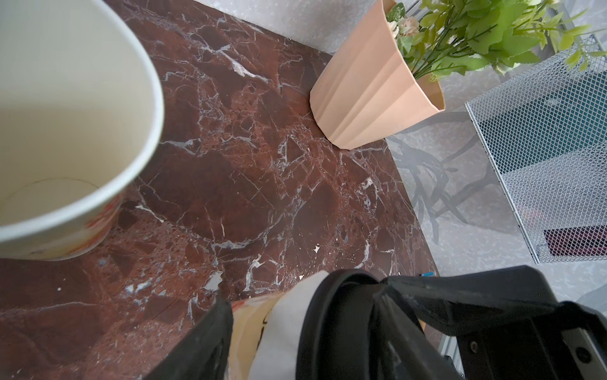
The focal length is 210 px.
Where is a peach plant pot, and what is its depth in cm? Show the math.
Pixel: (370, 99)
Endpoints: (311, 109), (403, 59)
Size in the image = √((403 - 311)² + (109 - 59)²) = 105 px
Physical size ≈ 17.9 cm
Depth = focal length · physical size / size in the image = 210 · 17.9 / 105 = 35.8 cm
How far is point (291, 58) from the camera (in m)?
0.443
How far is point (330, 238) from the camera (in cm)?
36.0
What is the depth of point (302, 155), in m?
0.377
